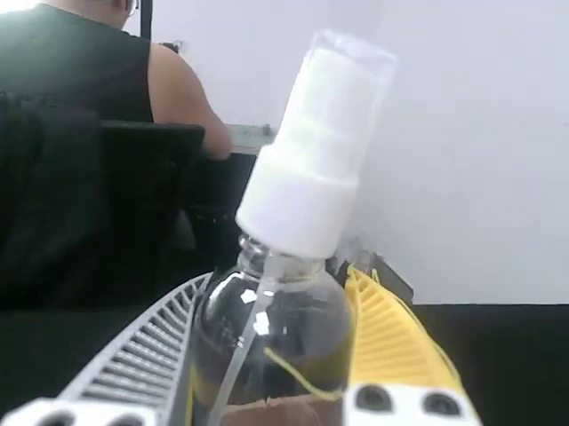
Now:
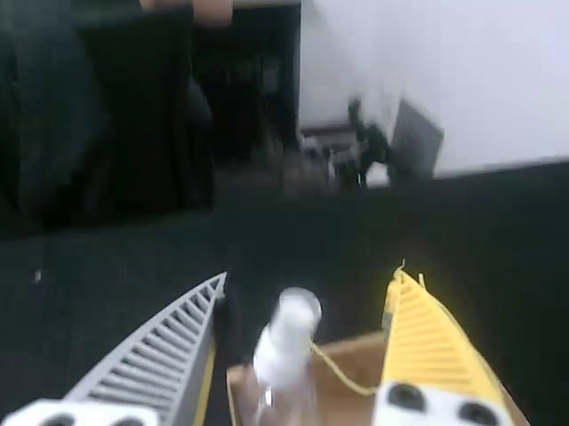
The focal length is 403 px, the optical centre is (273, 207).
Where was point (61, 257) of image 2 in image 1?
[15, 340]
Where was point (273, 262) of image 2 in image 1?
hidden
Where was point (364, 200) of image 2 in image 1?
hidden
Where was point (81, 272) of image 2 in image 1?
[32, 357]
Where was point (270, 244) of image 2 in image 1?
hidden
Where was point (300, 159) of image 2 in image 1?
hidden
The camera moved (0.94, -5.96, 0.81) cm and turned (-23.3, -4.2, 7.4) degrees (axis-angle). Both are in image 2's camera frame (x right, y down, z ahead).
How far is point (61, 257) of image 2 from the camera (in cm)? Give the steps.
In image 1: (15, 340)
Lens distortion: small
With the camera's turn undone = (15, 340) rotated by (23.3, 4.2, -7.4) degrees = (76, 197)
Parallax in y = 197 - 257 = -60 px
Pixels from centre = 197 - 207 = -10 px
Depth = (focal length * move down - pixels from centre * move ahead) / parallax = (403 * (-5.96) - (-10) * 0.81) / (-60) = (-2401.88 - (-8.1)) / (-60) = -2393.78 / (-60) = 39.9 cm
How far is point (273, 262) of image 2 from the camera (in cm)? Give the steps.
In image 1: hidden, so can't triangulate
Depth: about 38.2 cm
